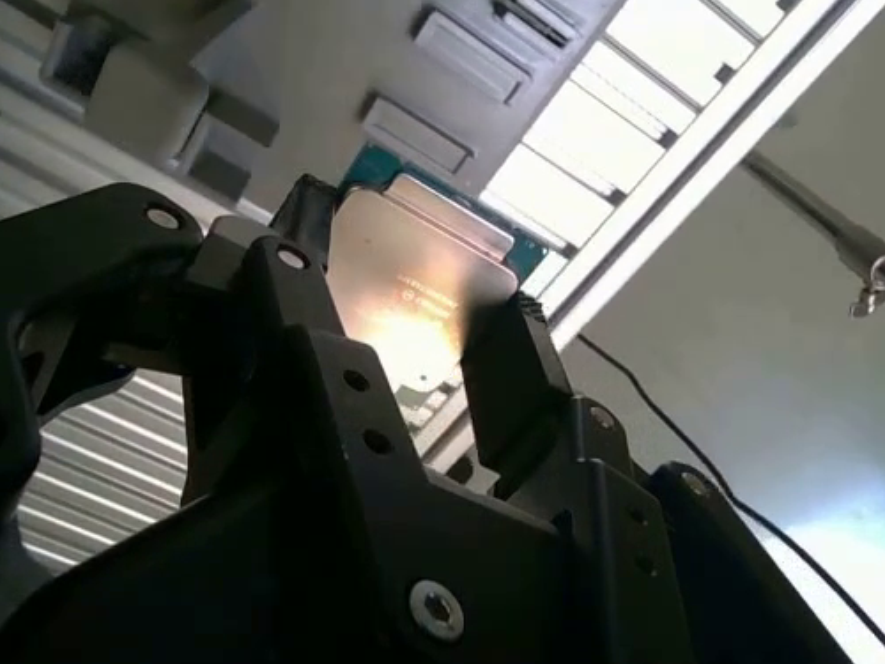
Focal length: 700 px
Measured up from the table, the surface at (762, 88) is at 0.00 m.
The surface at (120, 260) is 0.27 m above the table.
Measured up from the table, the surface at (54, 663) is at 0.32 m.
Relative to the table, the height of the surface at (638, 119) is 0.00 m.
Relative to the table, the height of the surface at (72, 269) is 0.28 m.
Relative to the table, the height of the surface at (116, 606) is 0.32 m.
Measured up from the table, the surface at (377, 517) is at 0.31 m.
